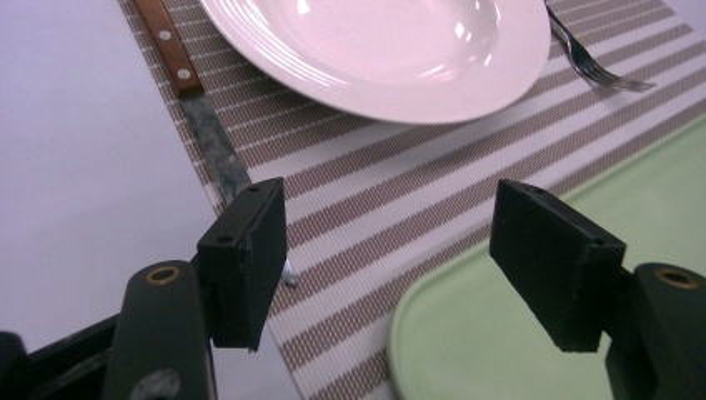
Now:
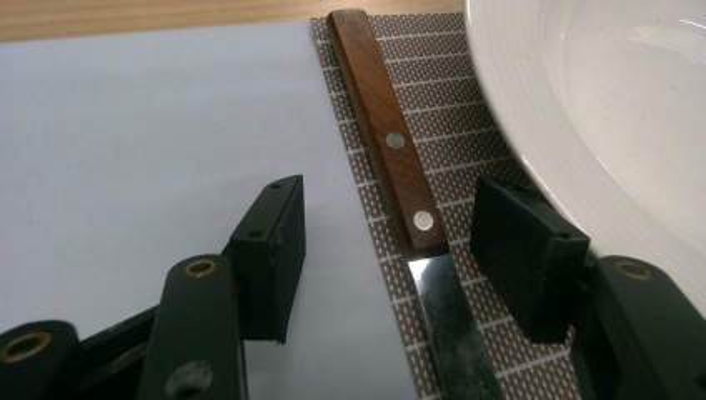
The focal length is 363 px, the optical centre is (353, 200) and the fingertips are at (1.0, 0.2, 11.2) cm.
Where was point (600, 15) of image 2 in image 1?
out of view
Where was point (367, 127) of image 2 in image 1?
[148, 32]
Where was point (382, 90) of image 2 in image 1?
[153, 7]
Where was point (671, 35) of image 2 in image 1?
out of view
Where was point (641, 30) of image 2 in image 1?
out of view
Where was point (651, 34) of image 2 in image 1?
out of view
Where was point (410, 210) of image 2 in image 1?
[175, 69]
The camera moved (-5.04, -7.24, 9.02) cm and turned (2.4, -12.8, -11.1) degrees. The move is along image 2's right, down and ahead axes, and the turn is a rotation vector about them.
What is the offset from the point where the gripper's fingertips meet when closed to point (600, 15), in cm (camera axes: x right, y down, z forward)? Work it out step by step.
Same point in image 1: out of view, so can't triangulate
Depth ≈ 14.9 cm
Right of the camera ≈ 10.3 cm
Down from the camera ≈ -7.7 cm
Offset = (right, down, depth) − fingertips = (10.3, -7.7, 14.9) − (1.0, 0.2, 11.2) = (9.3, -7.9, 3.7) cm
If I closed now, would that point be between the fingertips? no
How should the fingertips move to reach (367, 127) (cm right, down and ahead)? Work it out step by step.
Same point in image 1: (148, 32)
Lens distortion: small
Corrected for the turn = (148, 32) rotated by (-2.4, 12.8, 11.1) degrees = (277, 38)
Parallax in x = 277 − 367 = -90 px
Pixels from centre = 277 − 353 = -76 px
Depth = (focal length × move right − pixels from centre × move ahead) ÷ parallax = (363 × (-5.04) − (-76) × 9.02) ÷ (-90) = (-1829.52 − (-685.52)) ÷ (-90) = -1144 ÷ (-90) = 12.7 cm
Right of the camera = (x − centre x) × depth ÷ focal length = (367 − 353) × 12.7 ÷ 363 = 0.5 cm
Down from the camera = (y − centre y) × depth ÷ focal length = (127 − 200) × 12.7 ÷ 363 = -2.6 cm
Offset = (right, down, depth) − fingertips = (0.5, -2.6, 12.7) − (1.0, 0.2, 11.2) = (-0.5, -2.8, 1.5) cm
If I closed now, would that point be between the fingertips? no
